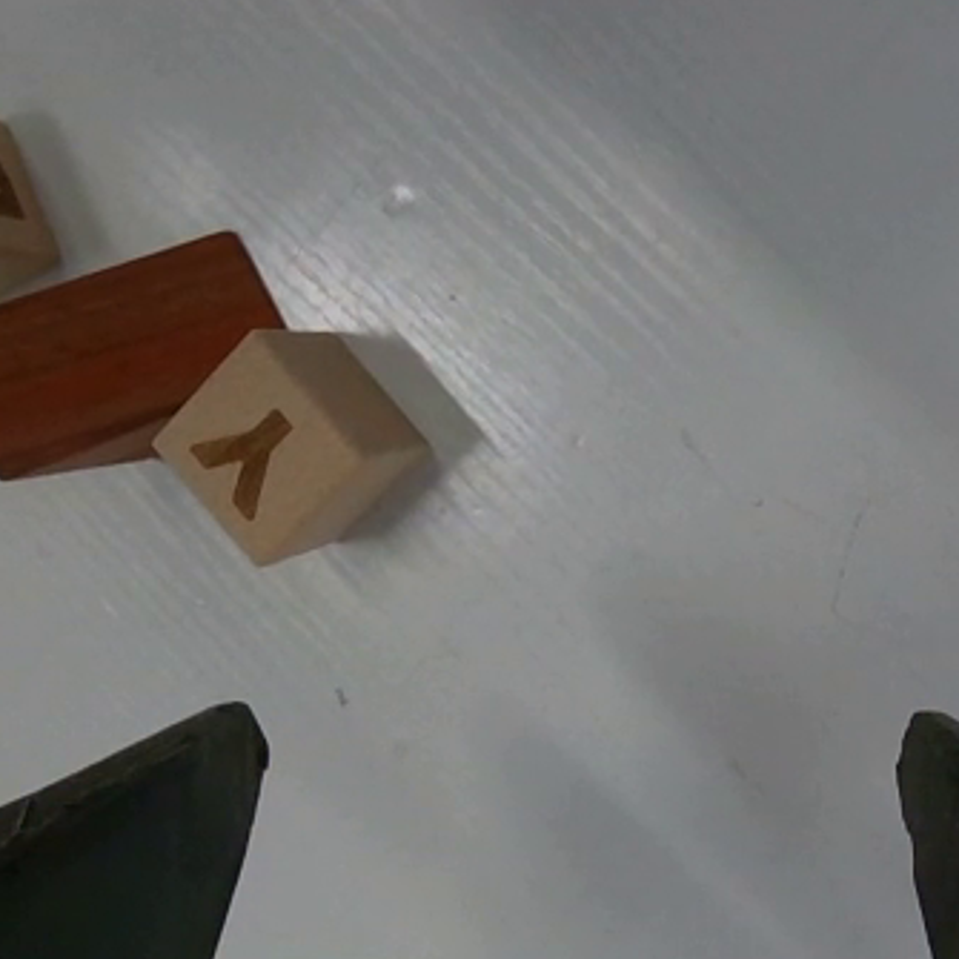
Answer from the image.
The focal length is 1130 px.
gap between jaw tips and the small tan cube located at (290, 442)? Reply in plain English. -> Measured from the fingertips, the small tan cube located at (290, 442) is 8.0 cm away.
